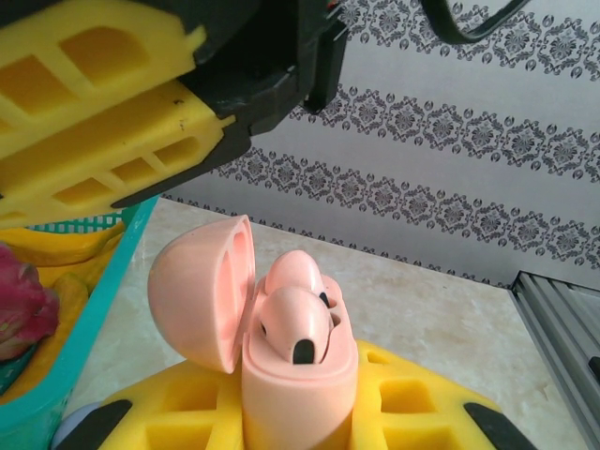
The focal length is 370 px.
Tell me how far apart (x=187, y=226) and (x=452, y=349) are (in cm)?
40.3

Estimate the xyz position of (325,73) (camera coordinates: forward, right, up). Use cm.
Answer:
(10.7, 0.9, 4.5)

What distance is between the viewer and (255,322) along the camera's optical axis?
0.230 ft

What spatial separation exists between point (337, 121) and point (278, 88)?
0.558m

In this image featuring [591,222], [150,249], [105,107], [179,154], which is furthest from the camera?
[591,222]

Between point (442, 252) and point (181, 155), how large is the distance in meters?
0.627

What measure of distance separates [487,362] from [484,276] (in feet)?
0.912

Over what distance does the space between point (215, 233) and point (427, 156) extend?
584 mm

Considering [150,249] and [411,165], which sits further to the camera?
[411,165]

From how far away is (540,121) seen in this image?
535mm

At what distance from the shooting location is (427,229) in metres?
0.635

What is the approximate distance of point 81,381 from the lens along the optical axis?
0.292 metres

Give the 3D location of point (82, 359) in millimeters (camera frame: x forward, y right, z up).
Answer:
(185, -107, -67)

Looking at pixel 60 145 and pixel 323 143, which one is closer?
pixel 60 145

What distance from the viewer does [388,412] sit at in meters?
0.069

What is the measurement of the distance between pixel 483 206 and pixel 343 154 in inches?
9.59

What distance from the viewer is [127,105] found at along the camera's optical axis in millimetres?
75

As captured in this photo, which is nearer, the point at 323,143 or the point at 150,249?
the point at 150,249

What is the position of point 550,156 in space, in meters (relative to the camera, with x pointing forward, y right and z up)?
(0.546, 0.385, 0.108)

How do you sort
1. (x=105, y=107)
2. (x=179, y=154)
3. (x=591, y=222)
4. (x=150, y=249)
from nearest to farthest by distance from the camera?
(x=105, y=107), (x=179, y=154), (x=150, y=249), (x=591, y=222)

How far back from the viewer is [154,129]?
74 mm

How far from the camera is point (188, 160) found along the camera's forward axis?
8.9cm

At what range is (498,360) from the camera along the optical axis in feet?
1.303
